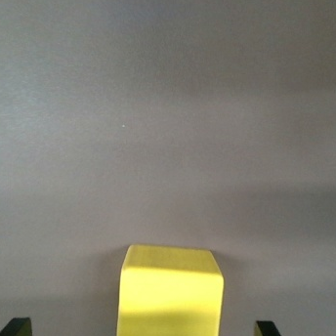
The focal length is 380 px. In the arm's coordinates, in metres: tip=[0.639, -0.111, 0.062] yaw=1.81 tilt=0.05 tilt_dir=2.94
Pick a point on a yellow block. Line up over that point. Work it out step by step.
Yellow block: at (169, 306)
Spot straight below the gripper: (148, 314)
Gap right in the picture ≈ 0.010 m
Gap up in the picture ≈ 0.004 m
Picture right, in the arm's axes = (cos(yaw), sin(yaw)) = (cos(1.81), sin(1.81)) = (-0.237, 0.972)
Picture up, in the arm's axes = (-sin(yaw), cos(yaw)) = (-0.972, -0.237)
Move = gap right × picture right + gap up × picture up = 0.010 × (-0.237, 0.972) + 0.004 × (-0.972, -0.237) = (-0.006, 0.009) m
Goal = tip + move = (0.639, -0.111) + (-0.006, 0.009) = (0.633, -0.102) m
Distance to move = √((-0.006)² + 0.009²) = 0.011 m
Lined up to begin with (within 0.02 m)? 0.011 < 0.02, so yes
